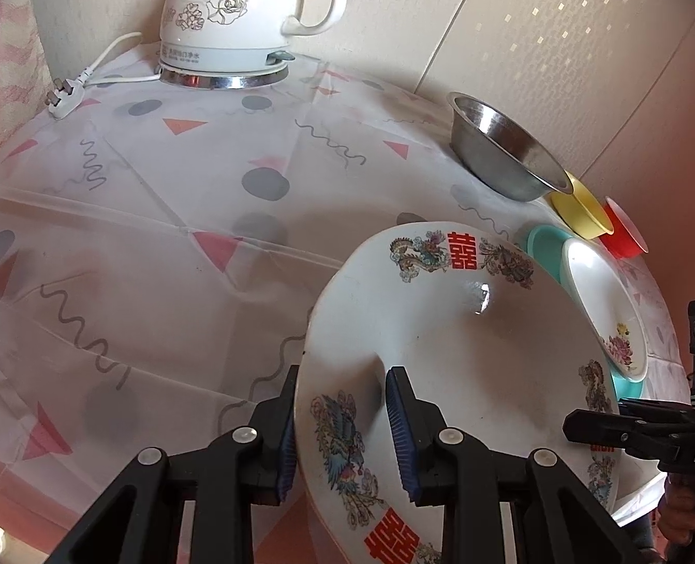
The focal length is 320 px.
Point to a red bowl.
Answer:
(622, 230)

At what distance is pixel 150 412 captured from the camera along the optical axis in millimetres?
95

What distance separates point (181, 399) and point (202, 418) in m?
0.011

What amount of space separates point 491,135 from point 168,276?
0.383 m

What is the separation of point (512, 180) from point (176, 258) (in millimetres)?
284

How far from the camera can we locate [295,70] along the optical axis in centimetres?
31.4

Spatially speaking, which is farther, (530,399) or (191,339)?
(530,399)

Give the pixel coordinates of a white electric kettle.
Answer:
(235, 14)

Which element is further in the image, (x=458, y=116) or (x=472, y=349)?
(x=458, y=116)

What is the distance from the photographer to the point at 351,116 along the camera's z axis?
10.86 inches

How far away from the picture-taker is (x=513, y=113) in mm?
410

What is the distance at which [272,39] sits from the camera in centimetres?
22.8

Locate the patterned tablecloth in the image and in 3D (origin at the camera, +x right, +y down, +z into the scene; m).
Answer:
[140,241], at (-0.102, -0.021, 0.132)

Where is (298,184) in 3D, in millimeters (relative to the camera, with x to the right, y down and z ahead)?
(-31, -61, 192)

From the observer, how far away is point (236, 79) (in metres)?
0.245

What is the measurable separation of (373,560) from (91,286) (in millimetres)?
154

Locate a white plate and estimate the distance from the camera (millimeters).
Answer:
(478, 345), 160 millimeters

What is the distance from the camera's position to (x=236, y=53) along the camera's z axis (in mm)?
222

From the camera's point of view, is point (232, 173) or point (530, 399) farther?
point (232, 173)

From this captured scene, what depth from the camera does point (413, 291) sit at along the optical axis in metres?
0.149

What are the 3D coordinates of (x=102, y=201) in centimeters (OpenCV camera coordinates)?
(-13.9, -4.7, 13.6)
